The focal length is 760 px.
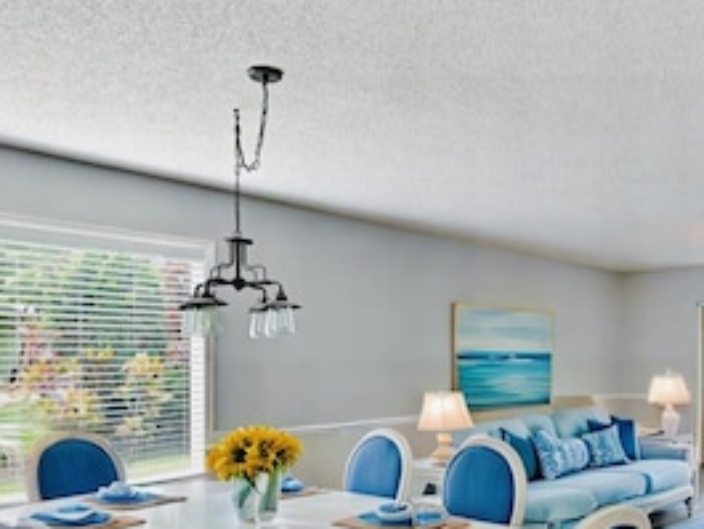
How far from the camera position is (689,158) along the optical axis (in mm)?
4002

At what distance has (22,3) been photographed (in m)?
2.66

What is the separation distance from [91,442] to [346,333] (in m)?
2.39

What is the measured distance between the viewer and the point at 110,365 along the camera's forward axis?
4.61 m

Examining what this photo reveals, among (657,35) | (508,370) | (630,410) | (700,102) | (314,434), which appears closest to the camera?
(657,35)

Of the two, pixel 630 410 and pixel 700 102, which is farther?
pixel 630 410

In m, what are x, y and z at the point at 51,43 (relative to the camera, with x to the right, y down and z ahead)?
(-1.00, -0.74, 2.96)

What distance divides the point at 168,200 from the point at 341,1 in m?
2.75

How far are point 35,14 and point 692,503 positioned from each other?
605 cm

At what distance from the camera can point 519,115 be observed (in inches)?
136

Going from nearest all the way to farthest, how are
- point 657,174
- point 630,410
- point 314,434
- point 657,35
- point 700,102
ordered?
point 657,35
point 700,102
point 657,174
point 314,434
point 630,410

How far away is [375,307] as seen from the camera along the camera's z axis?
6.09m

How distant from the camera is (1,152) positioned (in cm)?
434

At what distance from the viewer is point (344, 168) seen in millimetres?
4489

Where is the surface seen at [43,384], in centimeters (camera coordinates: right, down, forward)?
(-160, 67, 434)

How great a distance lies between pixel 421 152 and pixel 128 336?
2041mm

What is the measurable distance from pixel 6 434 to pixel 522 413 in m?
4.73

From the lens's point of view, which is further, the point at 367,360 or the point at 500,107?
the point at 367,360

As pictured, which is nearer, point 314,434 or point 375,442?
point 375,442

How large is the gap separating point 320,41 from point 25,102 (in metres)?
1.50

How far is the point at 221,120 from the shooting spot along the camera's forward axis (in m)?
3.73

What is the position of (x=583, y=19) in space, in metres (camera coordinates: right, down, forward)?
(0.77, -0.79, 2.50)

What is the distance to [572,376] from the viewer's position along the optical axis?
26.9 ft
